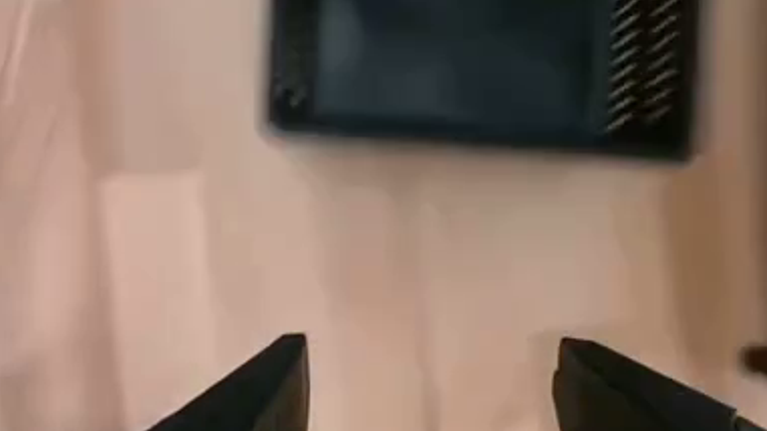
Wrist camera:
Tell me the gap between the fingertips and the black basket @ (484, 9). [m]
0.218 meters
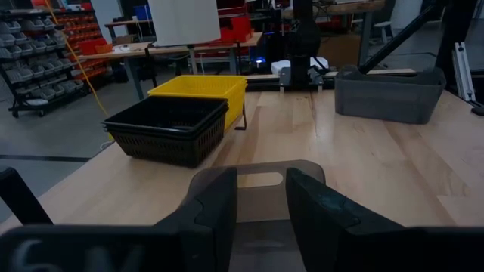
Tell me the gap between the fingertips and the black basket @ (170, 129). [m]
0.227 meters
